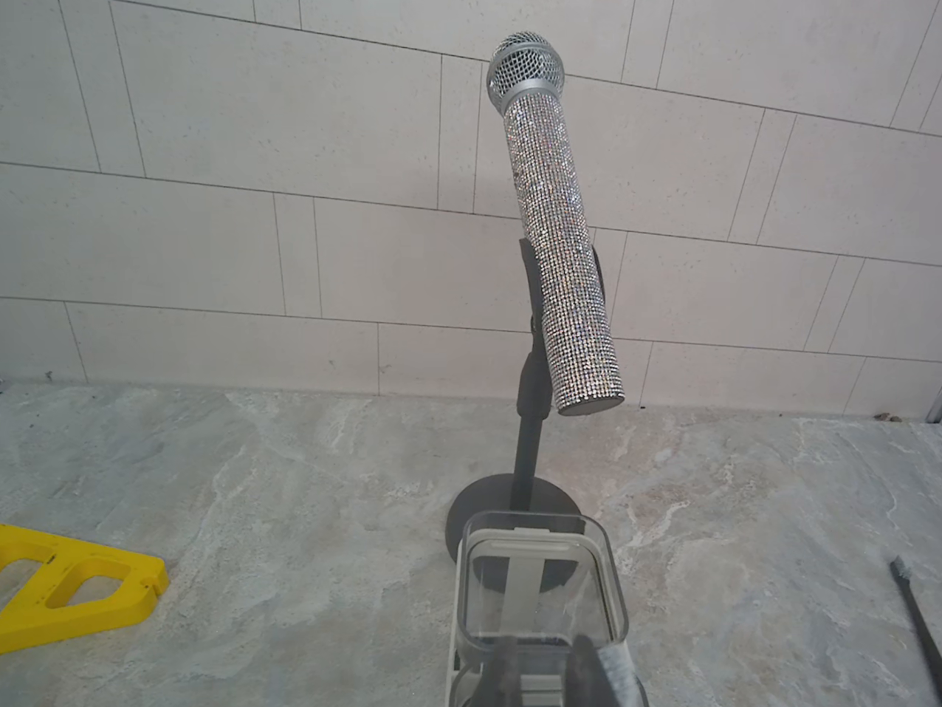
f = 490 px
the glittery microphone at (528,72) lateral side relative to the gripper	left
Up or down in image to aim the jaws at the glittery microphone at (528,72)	up
